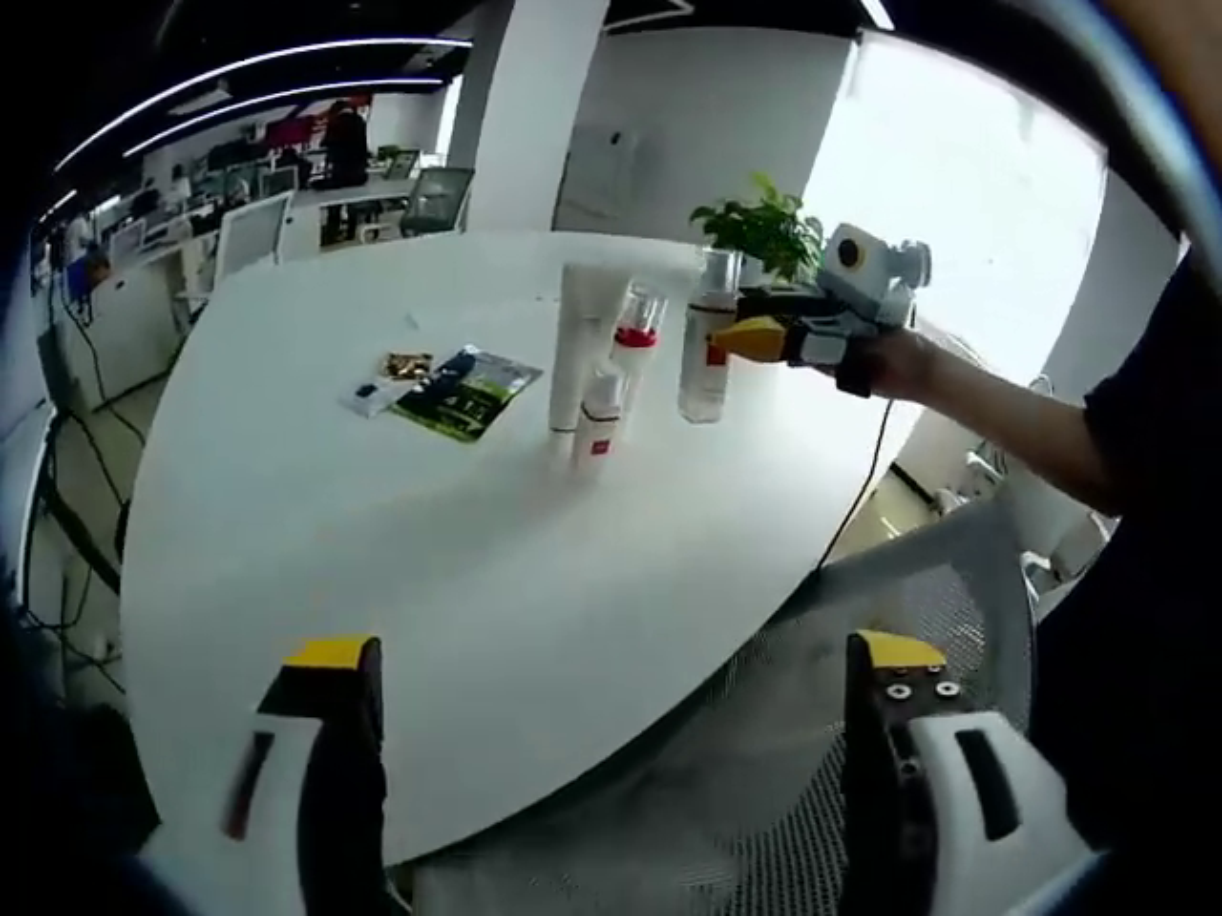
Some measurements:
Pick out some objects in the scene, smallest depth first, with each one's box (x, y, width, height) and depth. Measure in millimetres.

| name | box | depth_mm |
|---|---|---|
| white squeeze tube | [548, 263, 84, 170] | 290 |
| small white bottle | [571, 361, 53, 116] | 313 |
| small white bottle | [611, 286, 55, 149] | 337 |
| green black snack packet | [391, 345, 151, 98] | 426 |
| small gold packet | [380, 353, 53, 29] | 439 |
| green potted plant | [689, 172, 136, 114] | 871 |
| gray mesh chair | [401, 168, 73, 71] | 1702 |

